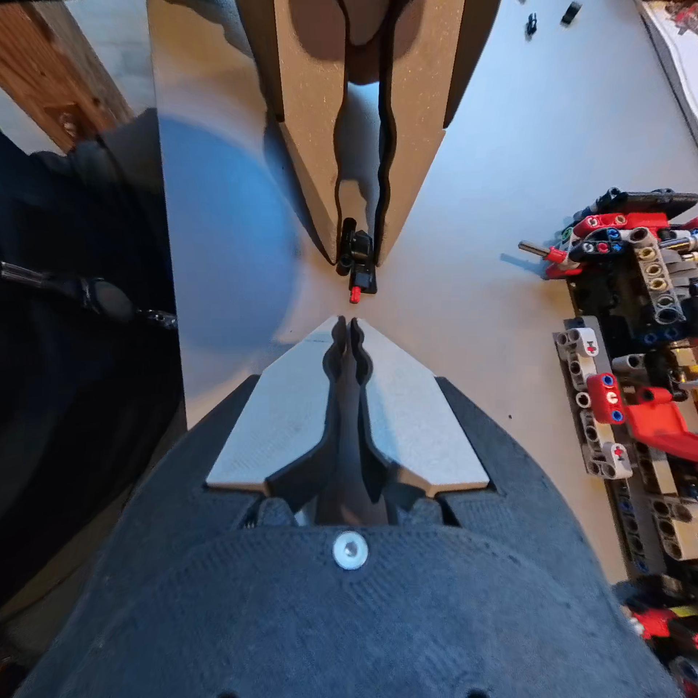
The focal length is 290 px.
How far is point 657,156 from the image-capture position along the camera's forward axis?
0.661 ft

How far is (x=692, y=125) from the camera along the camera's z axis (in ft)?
0.687

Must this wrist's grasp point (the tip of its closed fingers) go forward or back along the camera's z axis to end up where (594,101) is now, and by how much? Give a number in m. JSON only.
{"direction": "forward", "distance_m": 0.058}

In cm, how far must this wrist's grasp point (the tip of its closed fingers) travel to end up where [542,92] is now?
22.6

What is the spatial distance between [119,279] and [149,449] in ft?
0.411

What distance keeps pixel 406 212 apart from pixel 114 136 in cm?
33.6

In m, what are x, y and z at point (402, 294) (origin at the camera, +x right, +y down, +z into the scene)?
(0.030, -0.030, 0.163)

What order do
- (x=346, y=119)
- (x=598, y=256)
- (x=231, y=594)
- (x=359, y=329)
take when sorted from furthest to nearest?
(x=346, y=119) → (x=598, y=256) → (x=359, y=329) → (x=231, y=594)

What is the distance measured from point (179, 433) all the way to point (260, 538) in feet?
0.726

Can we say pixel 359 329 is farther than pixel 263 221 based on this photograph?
No

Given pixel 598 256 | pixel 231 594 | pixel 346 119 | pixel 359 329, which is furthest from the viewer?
pixel 346 119

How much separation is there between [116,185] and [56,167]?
0.061m

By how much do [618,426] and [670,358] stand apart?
0.124 ft

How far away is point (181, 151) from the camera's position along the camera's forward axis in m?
0.175

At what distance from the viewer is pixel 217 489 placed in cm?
6.4

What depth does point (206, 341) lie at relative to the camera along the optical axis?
14.8 cm

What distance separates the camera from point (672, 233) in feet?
0.500

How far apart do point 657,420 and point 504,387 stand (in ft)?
0.202

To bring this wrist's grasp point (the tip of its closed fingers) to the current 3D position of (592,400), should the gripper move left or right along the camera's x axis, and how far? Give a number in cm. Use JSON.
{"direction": "right", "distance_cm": 11.8}

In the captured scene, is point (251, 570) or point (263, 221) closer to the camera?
point (251, 570)

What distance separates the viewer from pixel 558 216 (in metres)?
0.183

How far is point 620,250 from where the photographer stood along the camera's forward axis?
0.146 metres

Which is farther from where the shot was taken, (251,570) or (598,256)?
(598,256)

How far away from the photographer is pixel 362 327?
12.4 cm

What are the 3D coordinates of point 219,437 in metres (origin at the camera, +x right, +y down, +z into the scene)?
(-0.033, 0.022, 0.075)

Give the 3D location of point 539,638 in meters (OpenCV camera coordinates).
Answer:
(0.027, 0.040, 0.041)

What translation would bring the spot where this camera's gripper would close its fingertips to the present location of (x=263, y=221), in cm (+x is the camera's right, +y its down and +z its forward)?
(-4.9, -5.9, 1.5)
